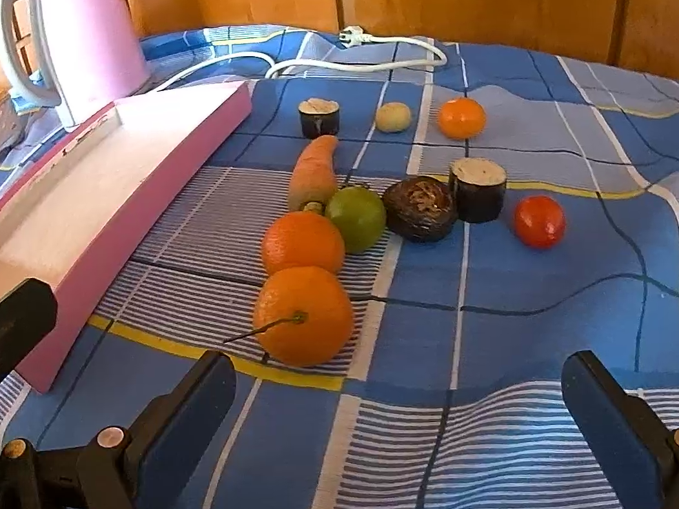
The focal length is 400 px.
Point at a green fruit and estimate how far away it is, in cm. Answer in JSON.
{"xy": [354, 208], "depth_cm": 19.7}
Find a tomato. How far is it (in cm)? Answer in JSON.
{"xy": [540, 222], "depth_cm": 20.2}
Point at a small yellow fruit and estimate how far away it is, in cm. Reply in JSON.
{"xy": [393, 117], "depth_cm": 30.4}
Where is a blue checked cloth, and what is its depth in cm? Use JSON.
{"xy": [418, 476], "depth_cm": 11.9}
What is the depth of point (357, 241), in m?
0.200
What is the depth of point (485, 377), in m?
0.149
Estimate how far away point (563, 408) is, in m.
0.123
